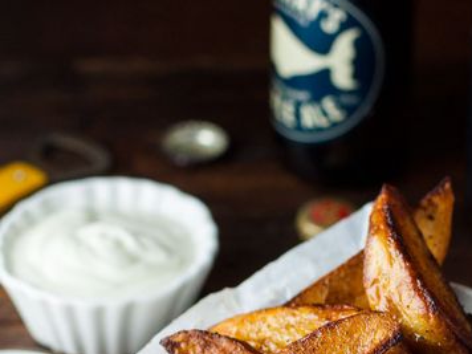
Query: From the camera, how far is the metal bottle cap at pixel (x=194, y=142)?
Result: It's about 92.8 cm away.
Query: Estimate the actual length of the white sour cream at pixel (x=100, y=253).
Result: About 7.3 cm, I think.
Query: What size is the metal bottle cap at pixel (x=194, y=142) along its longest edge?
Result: Approximately 3.2 cm.
